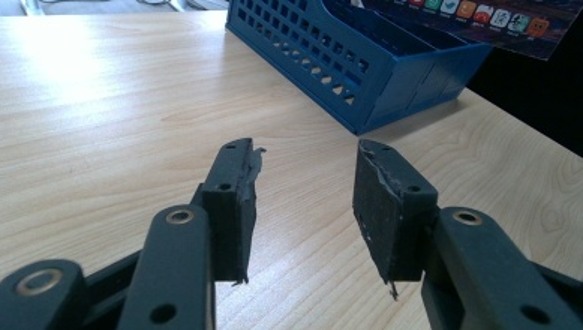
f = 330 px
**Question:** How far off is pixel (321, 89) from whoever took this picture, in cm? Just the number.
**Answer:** 36.2

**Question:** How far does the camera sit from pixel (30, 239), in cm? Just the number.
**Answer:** 17.7

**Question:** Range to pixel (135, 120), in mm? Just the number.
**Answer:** 269

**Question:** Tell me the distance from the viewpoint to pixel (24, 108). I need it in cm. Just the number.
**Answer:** 24.5

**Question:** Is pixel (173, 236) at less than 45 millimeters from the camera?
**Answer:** No

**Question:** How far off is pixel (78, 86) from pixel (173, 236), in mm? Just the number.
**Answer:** 281

